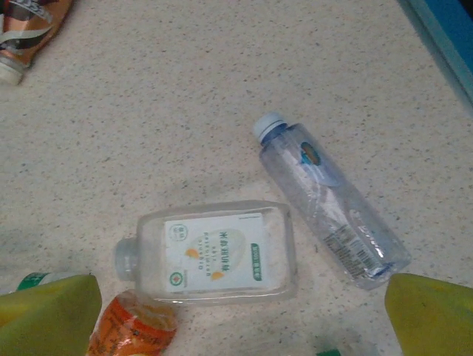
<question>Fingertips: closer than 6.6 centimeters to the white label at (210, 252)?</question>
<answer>nope</answer>
